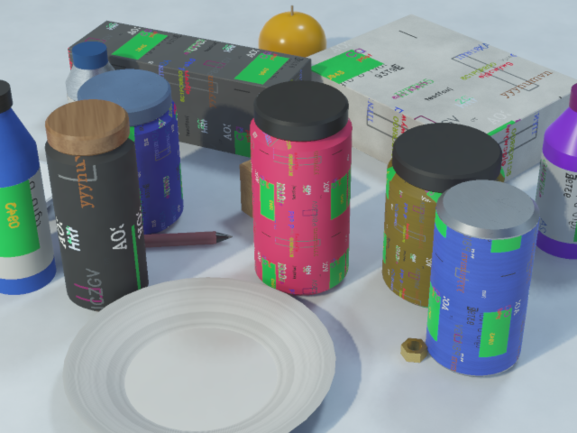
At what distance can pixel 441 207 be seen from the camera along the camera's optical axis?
709 mm

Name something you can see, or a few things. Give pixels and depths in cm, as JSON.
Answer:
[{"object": "box", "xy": [442, 87], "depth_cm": 98.2}, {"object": "can", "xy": [480, 276], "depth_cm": 70.2}]

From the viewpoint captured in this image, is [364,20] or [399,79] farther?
[364,20]

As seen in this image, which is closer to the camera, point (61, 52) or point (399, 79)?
point (399, 79)

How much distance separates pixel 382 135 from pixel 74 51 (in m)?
0.28

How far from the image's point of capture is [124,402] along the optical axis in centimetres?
72.8

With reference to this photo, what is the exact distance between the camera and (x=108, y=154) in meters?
0.74

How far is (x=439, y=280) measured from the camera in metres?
0.72

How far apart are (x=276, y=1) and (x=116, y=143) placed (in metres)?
0.59

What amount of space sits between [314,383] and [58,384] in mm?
175

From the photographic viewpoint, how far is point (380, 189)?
3.121 ft

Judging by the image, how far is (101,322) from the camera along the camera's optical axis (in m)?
0.78

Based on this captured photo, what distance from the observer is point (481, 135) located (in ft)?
2.60

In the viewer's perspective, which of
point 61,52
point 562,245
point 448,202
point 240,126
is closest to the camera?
point 448,202

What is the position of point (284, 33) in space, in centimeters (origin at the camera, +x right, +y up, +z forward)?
(-0.4, 17.9, 108.6)

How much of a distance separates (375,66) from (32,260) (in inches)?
14.78

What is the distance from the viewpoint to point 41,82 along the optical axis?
112.6cm

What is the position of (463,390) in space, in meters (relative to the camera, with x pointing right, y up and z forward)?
(0.118, -0.117, 0.743)
